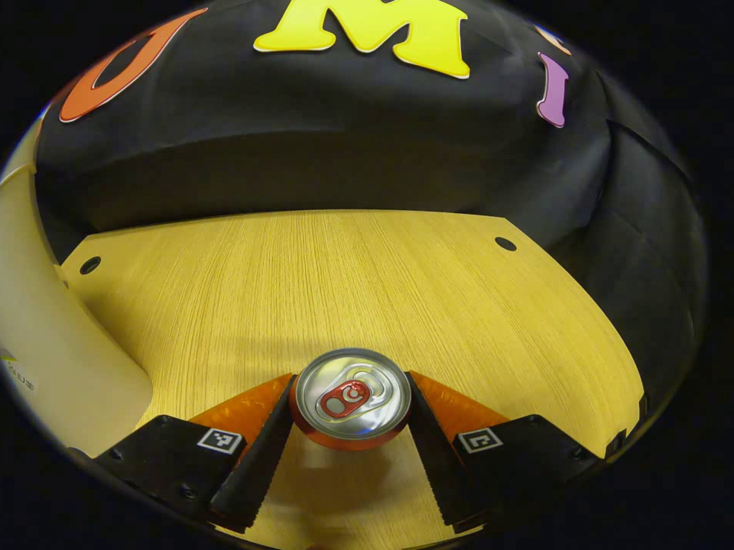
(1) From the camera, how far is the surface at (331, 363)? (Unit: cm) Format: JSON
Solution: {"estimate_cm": 12}
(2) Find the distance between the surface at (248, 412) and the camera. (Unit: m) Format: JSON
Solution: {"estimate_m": 0.09}
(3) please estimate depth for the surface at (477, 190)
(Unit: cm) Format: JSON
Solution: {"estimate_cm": 48}
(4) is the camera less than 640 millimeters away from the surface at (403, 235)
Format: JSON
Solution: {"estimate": true}
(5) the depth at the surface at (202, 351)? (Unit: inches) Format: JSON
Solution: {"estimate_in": 8}
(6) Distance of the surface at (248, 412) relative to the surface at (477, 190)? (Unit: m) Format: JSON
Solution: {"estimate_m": 0.57}
